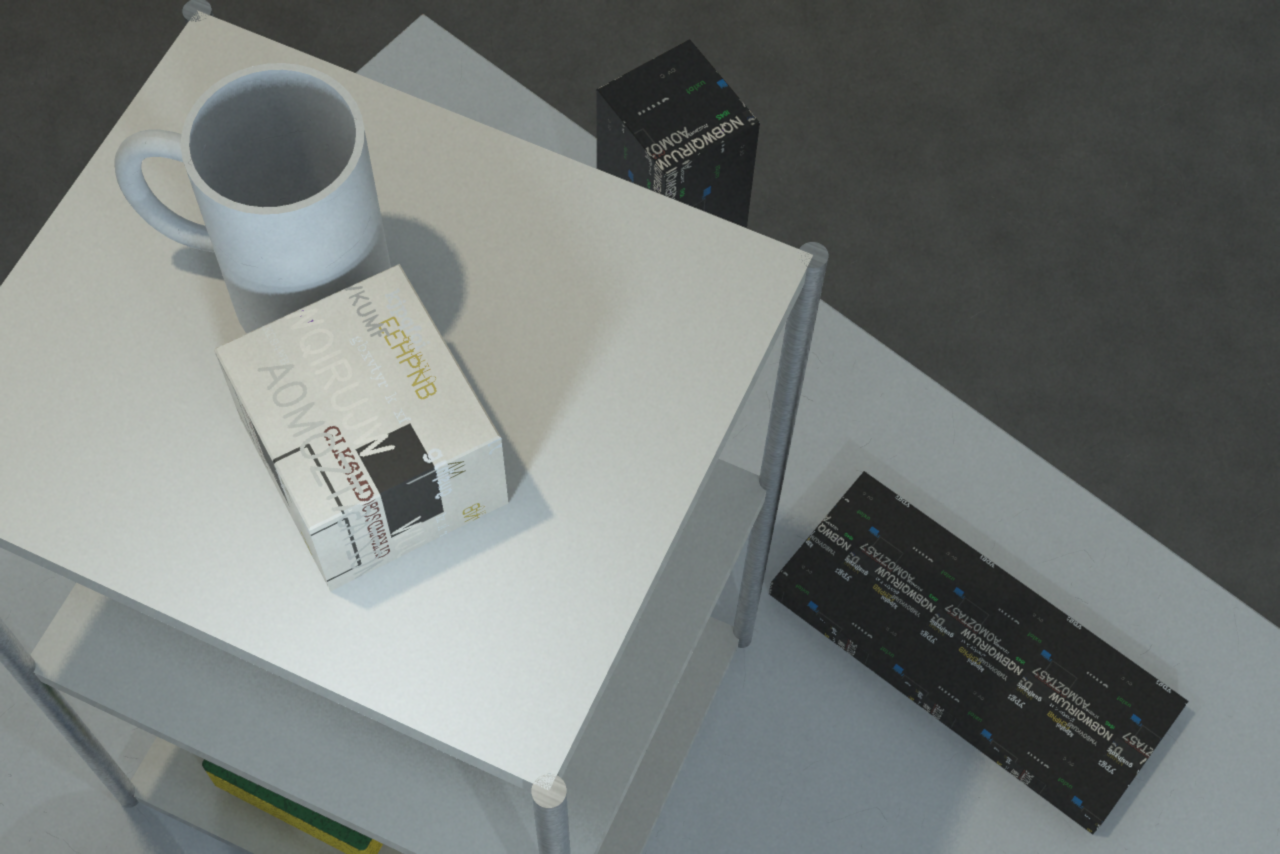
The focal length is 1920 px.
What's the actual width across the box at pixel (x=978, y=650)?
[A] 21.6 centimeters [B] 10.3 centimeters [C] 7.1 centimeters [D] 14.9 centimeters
B
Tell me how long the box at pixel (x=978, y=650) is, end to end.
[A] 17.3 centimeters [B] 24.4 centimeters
B
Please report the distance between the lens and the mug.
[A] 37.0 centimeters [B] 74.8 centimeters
B
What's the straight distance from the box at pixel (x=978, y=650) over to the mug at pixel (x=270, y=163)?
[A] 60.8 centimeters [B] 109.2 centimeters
A
